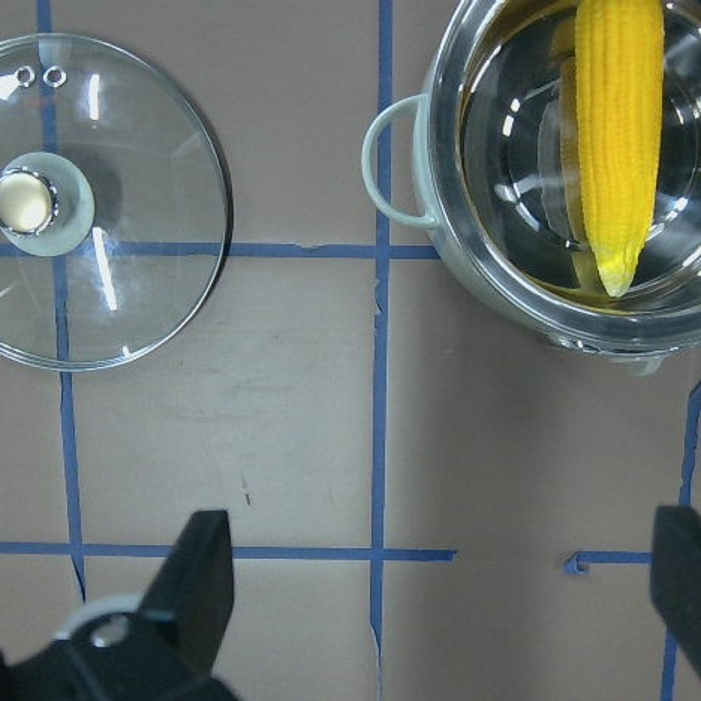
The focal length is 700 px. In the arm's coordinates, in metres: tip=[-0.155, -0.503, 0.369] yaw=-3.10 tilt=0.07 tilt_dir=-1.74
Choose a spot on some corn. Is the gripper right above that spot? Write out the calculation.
Corn: at (619, 44)
Spot straight below the gripper: (410, 339)
Gap right in the picture ~ 0.118 m
Gap up in the picture ~ 0.178 m
Picture right, in the arm's axes = (cos(yaw), sin(yaw)) = (cos(-3.10), sin(-3.10)) = (-0.999, -0.042)
Picture up, in the arm's axes = (-sin(yaw), cos(yaw)) = (0.042, -0.999)
Move = gap right * picture right + gap up * picture up = 0.118 * (-0.999, -0.042) + 0.178 * (0.042, -0.999) = (-0.110, -0.183) m
Target = tip + move = (-0.155, -0.503) + (-0.110, -0.183) = (-0.265, -0.686) m
Length of the move = sqrt((-0.110)**2 + (-0.183)**2) = 0.214 m
Lined up (within 0.02 m)? 0.214 >= 0.02, so no
